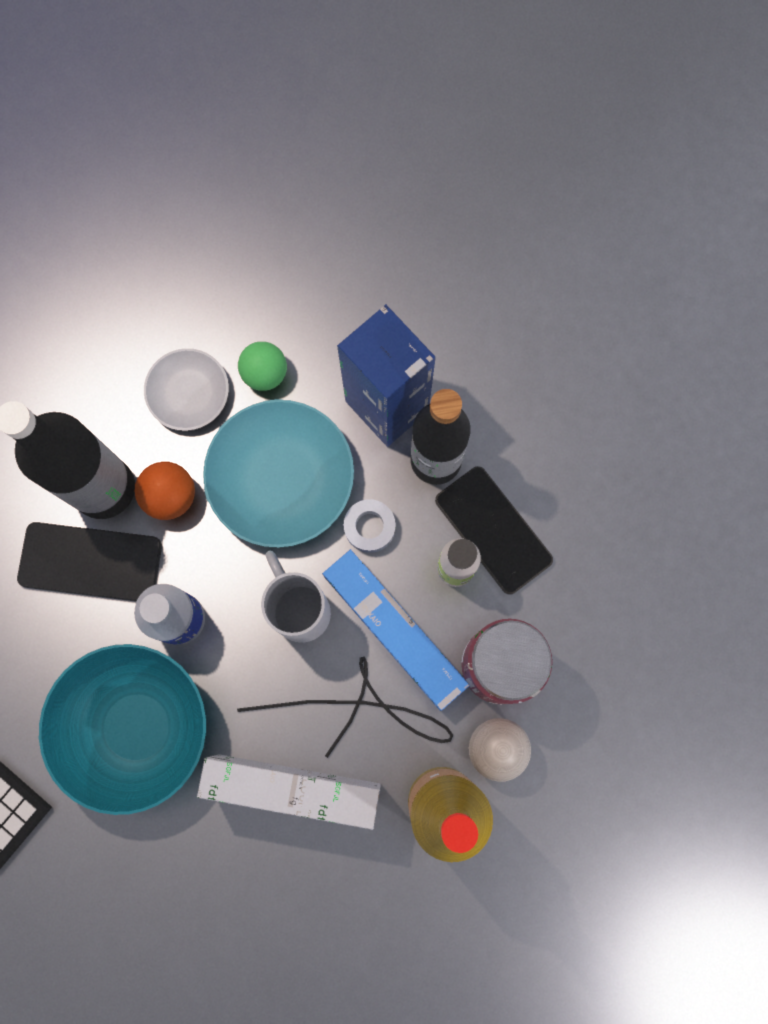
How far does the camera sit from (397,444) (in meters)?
1.247

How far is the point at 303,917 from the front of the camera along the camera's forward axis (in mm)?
1153

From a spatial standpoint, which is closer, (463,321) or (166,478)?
(166,478)

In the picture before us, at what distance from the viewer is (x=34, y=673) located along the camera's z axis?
3.942 feet

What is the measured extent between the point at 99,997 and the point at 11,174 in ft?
3.150

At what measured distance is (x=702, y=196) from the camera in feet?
4.267

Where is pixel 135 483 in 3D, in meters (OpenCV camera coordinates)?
(-0.278, -0.032, 1.194)

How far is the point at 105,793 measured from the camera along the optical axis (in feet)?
3.757

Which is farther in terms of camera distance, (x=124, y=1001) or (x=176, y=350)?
(x=176, y=350)

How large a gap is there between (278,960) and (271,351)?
0.667 meters

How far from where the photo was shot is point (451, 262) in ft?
4.223

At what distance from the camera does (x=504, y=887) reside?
1.157m

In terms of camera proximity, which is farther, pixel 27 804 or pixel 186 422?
pixel 186 422

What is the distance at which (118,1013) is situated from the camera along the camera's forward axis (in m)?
1.136

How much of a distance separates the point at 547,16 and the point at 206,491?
0.739 metres

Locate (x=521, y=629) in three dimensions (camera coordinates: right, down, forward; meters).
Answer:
(0.139, 0.119, 1.082)

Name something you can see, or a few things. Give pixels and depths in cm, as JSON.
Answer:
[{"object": "bowl", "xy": [122, 729], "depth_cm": 118.6}]

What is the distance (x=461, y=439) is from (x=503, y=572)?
0.640ft
